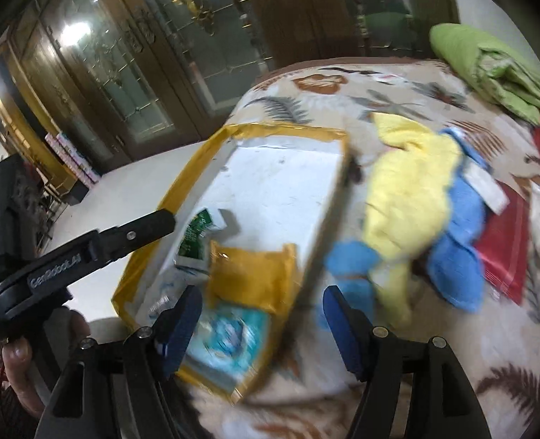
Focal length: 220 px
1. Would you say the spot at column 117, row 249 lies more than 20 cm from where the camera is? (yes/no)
No.
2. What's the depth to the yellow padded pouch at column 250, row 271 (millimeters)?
179 mm.
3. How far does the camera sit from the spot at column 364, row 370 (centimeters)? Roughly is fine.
6 cm.
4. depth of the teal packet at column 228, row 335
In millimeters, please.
161 mm.
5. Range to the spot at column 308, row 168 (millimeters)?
263 mm.
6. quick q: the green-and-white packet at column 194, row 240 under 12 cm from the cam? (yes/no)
No.
